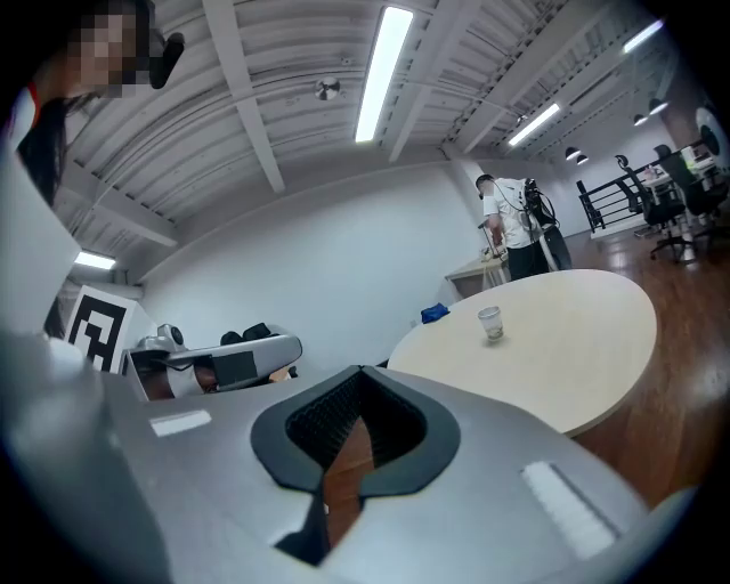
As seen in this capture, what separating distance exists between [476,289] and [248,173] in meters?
3.40

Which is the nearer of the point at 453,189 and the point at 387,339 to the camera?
the point at 387,339

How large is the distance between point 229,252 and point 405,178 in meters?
2.60

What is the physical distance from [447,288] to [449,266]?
12.38 inches

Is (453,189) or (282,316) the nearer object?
(282,316)

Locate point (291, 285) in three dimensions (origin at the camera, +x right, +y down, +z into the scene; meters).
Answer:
(-0.871, -0.032, 1.915)

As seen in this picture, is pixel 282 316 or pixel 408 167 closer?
pixel 282 316

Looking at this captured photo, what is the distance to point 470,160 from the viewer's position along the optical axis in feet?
7.54

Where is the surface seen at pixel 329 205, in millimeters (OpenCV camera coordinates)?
(-468, -1051, 2036)

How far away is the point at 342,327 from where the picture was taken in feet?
6.54

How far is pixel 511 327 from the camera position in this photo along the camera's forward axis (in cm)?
46.0

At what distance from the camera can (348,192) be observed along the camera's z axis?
209.1 cm

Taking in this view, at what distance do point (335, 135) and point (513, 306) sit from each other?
2375 millimetres

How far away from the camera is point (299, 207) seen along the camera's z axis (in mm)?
1964

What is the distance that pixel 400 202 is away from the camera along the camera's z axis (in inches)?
87.27

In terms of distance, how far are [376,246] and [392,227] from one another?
35.7 centimetres

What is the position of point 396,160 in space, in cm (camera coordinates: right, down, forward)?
(44.7, -188.5, 216.4)

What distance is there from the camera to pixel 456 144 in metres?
2.27

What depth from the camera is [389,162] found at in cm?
214.2

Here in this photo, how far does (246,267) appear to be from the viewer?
181.5 centimetres

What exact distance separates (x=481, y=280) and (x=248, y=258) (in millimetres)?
3223
